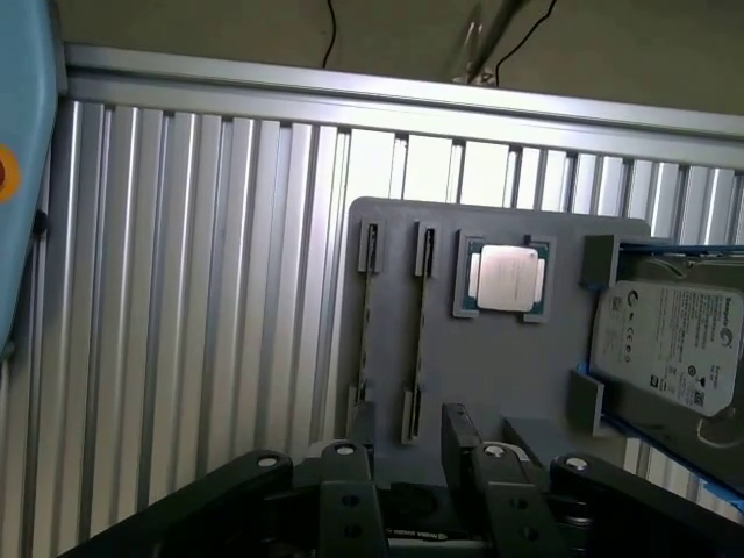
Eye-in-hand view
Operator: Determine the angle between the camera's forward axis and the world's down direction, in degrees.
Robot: 3
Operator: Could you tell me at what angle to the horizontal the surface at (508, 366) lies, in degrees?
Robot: 0
